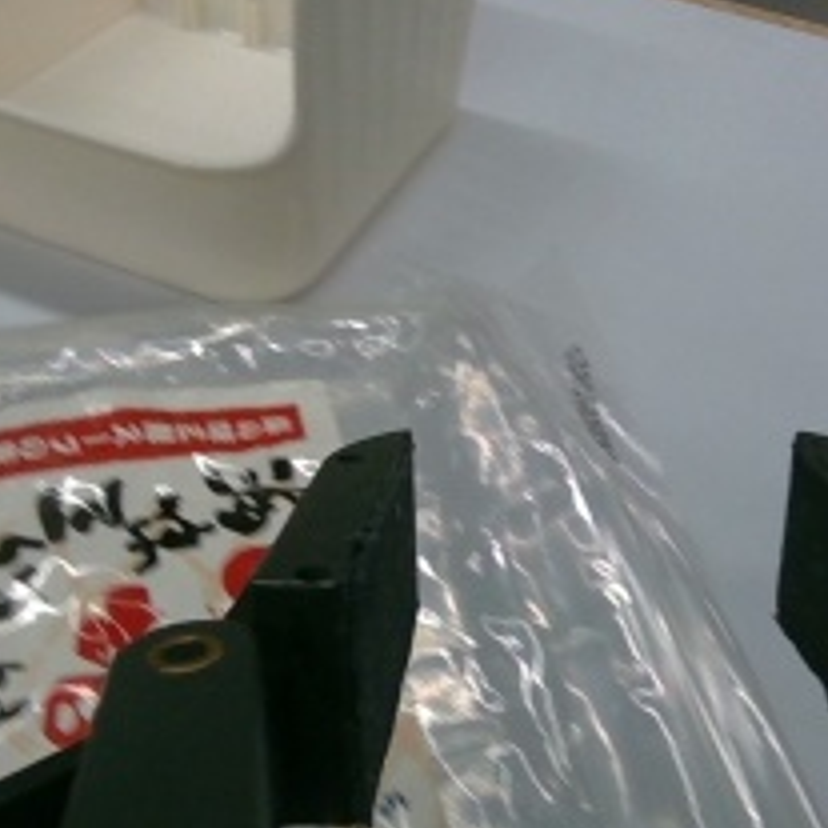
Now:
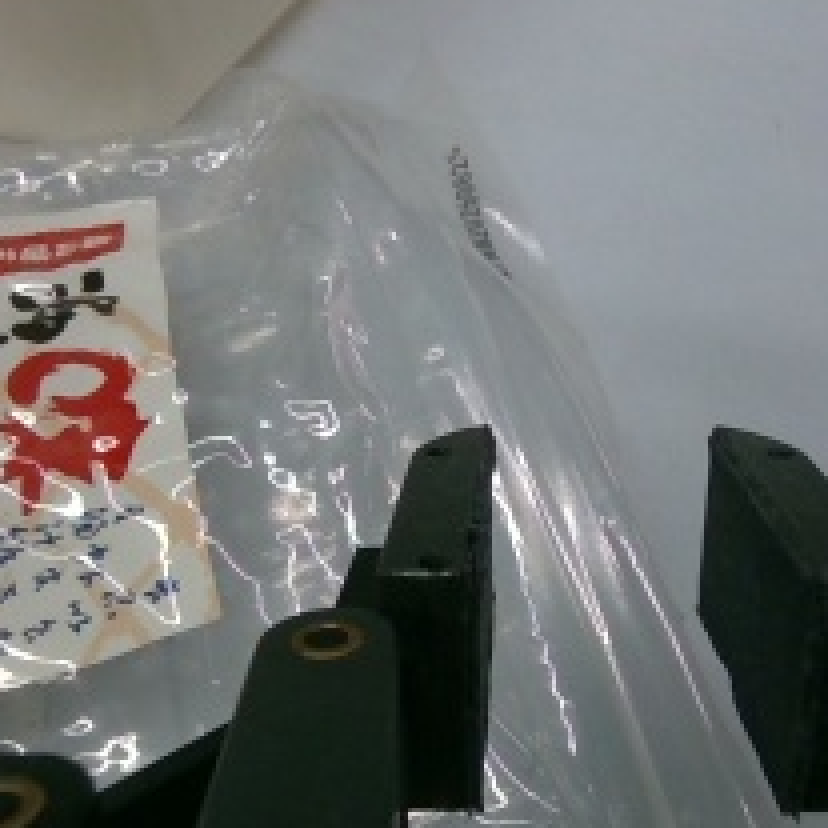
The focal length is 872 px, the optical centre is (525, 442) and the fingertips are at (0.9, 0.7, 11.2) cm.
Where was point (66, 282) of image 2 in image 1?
[256, 467]
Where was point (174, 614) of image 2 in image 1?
out of view
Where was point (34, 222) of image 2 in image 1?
[214, 396]
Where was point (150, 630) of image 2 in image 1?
out of view
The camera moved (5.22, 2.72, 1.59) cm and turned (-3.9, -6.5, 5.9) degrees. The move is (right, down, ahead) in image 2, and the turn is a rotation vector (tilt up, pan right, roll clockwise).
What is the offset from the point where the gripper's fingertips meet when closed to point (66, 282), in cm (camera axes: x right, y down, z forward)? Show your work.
In image 1: (256, 467)
Lens distortion: small
With the camera's turn undone = (256, 467) rotated by (3.9, 6.5, -5.9) degrees = (362, 430)
Disparity in x = 362 − 66 = 296 px
Pixels from centre = 362 − 525 = -163 px
Depth = (focal length × move right − pixels from centre × move ahead) ÷ disparity = (872 × 5.22 − (-163) × 1.59) ÷ 296 = (4551.84 − (-259.17)) ÷ 296 = 4811.01 ÷ 296 = 16.3 cm
Right of the camera = (x − centre x) × depth ÷ focal length = (66 − 525) × 16.3 ÷ 872 = -8.6 cm
Down from the camera = (y − centre y) × depth ÷ focal length = (282 − 442) × 16.3 ÷ 872 = -3.0 cm
Offset = (right, down, depth) − fingertips = (-8.6, -3.0, 16.3) − (0.9, 0.7, 11.2) = (-9.5, -3.7, 5.1) cm
Would the fingertips close on that exact spot? no
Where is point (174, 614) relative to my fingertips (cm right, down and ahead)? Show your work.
In image 1: out of view, so can't triangulate
Depth ≈ 12.3 cm
Right of the camera = (x − centre x) × depth ÷ focal length = (174 − 525) × 12.3 ÷ 872 = -5.0 cm
Down from the camera = (y − centre y) × depth ÷ focal length = (614 − 442) × 12.3 ÷ 872 = 2.4 cm
Offset = (right, down, depth) − fingertips = (-5.0, 2.4, 12.3) − (0.9, 0.7, 11.2) = (-5.9, 1.7, 1.1) cm
Would the fingertips close on that exact spot? no
